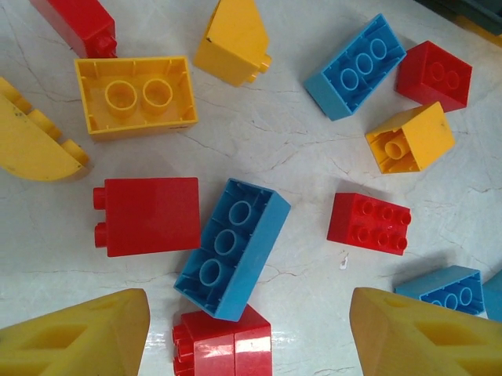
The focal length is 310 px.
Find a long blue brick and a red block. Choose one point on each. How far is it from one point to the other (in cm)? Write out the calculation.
Long blue brick: at (218, 277), depth ≈ 14.3 cm
Red block: at (152, 213), depth ≈ 12.9 cm
Offset across the image ≈ 4.1 cm
Depth offset = 14.3 - 12.9 = 1.4 cm
Straight-line distance = sqrt(offset across the image^2 + depth offset^2) = sqrt(4.1^2 + 1.4^2) = 4.3 cm
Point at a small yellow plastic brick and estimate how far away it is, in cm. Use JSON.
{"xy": [416, 136], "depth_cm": 18.8}
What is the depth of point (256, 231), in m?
0.143
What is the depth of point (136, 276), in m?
0.156
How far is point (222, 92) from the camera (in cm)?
17.4
